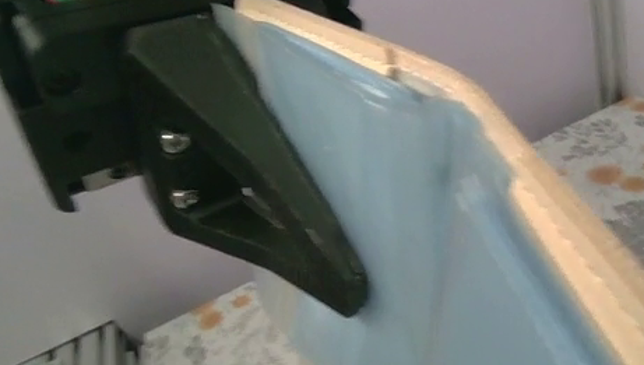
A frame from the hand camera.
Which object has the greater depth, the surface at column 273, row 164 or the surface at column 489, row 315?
the surface at column 273, row 164

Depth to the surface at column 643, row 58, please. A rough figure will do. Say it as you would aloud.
seventy-four centimetres

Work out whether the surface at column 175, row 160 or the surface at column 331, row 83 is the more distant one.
the surface at column 175, row 160

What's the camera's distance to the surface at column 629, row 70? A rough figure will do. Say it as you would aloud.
seventy-eight centimetres

